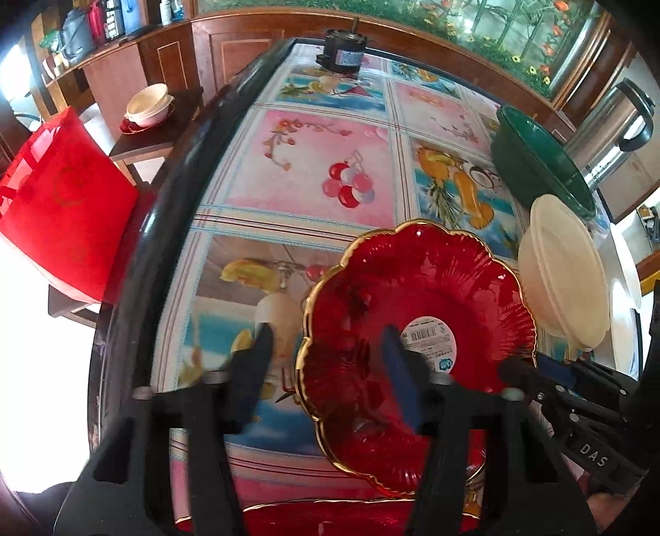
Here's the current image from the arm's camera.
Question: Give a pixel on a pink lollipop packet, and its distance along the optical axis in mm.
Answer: Not in this picture

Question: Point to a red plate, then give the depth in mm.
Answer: x=417, y=296, 154mm

